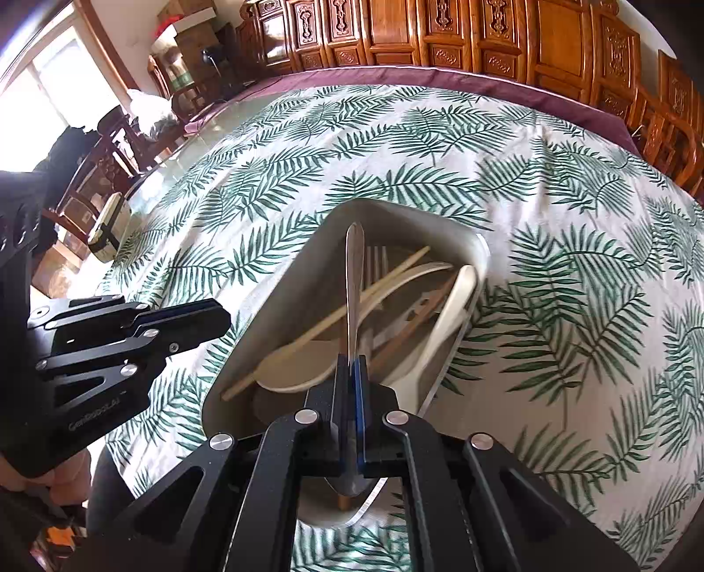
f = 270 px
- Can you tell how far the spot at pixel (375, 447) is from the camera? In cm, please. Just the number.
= 7.1
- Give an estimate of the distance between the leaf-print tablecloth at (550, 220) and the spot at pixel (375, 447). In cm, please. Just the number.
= 27.2
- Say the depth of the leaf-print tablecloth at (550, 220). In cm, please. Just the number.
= 21.3
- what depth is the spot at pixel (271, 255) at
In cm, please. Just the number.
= 26.9
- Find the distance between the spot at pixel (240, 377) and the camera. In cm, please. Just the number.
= 17.2
